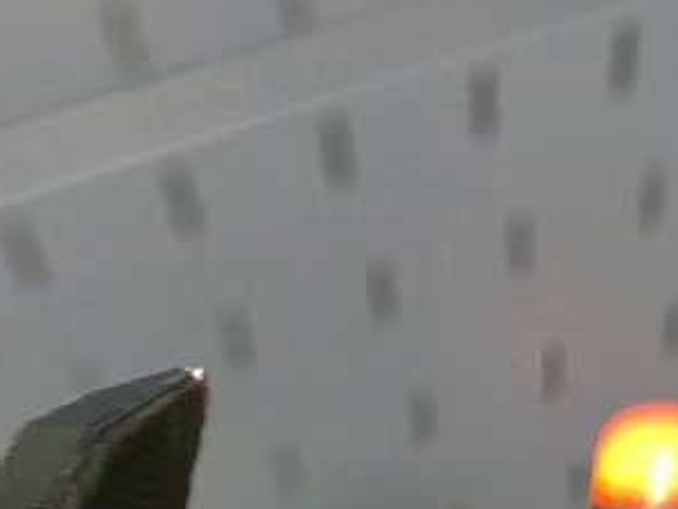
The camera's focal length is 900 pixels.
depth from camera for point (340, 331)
18.4 cm
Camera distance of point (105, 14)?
15.8 cm
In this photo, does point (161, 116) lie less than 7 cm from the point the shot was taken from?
no
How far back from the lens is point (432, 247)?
18.1 cm
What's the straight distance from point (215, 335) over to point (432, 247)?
4.7 cm
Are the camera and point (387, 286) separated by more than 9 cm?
yes
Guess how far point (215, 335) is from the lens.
18.1 cm
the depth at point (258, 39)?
16.3 cm
